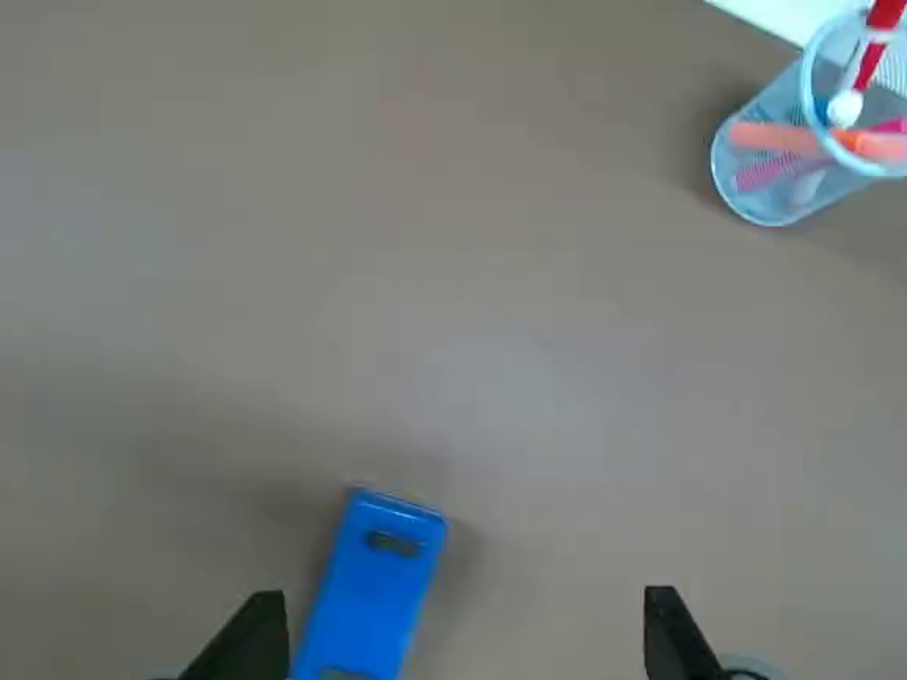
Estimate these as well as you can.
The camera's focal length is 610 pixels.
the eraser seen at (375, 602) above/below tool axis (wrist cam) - Down 7.9 centimeters
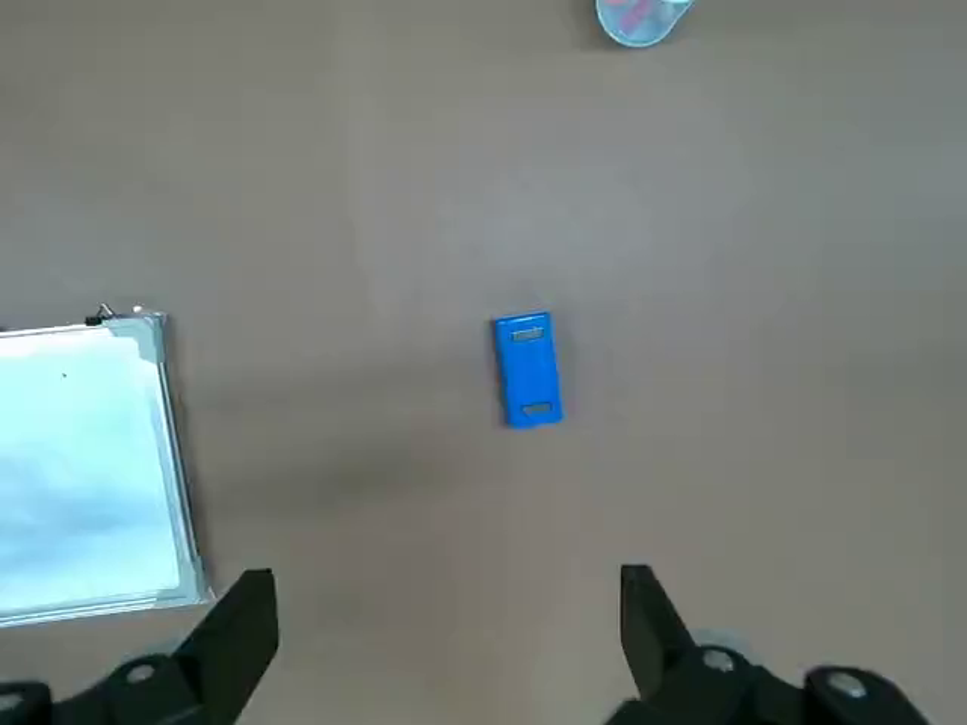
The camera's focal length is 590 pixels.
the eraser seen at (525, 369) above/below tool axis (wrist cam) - Up 0.3 centimeters
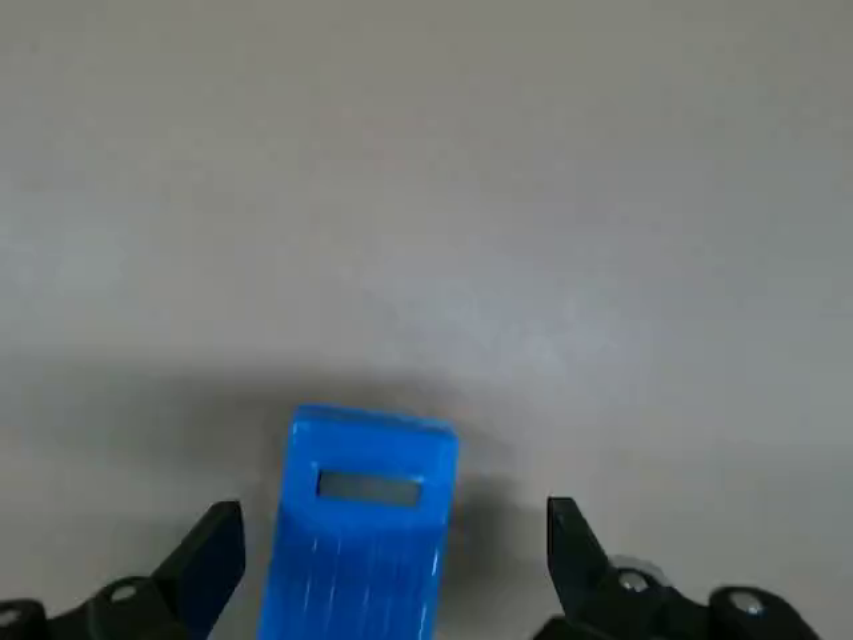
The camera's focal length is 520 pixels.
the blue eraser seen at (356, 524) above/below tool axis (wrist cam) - Down 0.2 centimeters
